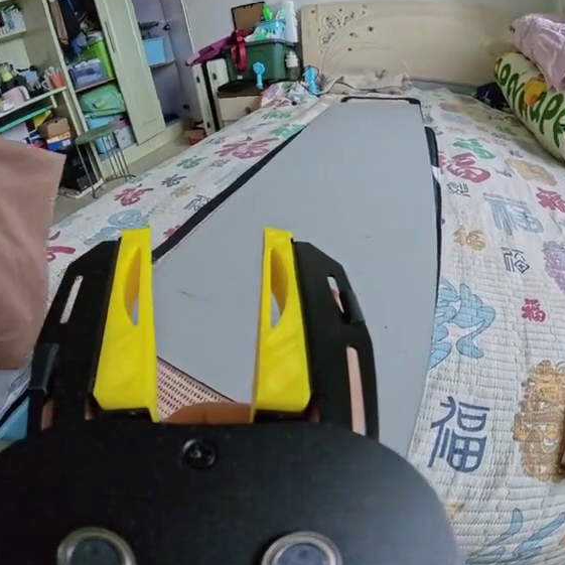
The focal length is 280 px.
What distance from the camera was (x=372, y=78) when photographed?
1995 mm

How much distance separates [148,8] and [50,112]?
6.468ft

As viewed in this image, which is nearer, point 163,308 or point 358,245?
point 163,308

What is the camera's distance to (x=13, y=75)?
142.5 cm

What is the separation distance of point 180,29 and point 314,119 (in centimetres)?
276.3

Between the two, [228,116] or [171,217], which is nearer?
[171,217]

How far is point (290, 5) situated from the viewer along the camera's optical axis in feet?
6.568

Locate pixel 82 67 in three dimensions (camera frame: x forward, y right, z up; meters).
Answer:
(1.826, -1.936, 2.186)

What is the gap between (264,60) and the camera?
2203mm

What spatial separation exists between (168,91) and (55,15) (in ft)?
5.980

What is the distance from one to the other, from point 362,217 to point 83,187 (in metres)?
2.780

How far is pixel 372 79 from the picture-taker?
1.988 m

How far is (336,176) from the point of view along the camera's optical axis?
0.871 meters

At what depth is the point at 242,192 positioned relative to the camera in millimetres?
838

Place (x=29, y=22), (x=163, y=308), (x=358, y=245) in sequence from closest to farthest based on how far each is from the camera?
(x=163, y=308)
(x=358, y=245)
(x=29, y=22)

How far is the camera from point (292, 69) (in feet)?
7.485

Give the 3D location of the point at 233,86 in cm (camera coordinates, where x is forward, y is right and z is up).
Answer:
(236.2, -39.3, 193.5)

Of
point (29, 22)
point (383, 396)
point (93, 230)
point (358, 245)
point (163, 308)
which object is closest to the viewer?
point (383, 396)

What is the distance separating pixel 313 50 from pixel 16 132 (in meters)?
3.180

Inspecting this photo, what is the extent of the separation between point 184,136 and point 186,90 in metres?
0.652

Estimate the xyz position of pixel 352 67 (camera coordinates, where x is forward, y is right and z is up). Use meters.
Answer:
(2.229, 0.809, 1.952)

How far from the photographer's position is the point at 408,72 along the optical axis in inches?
81.93

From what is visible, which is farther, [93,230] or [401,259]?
[93,230]
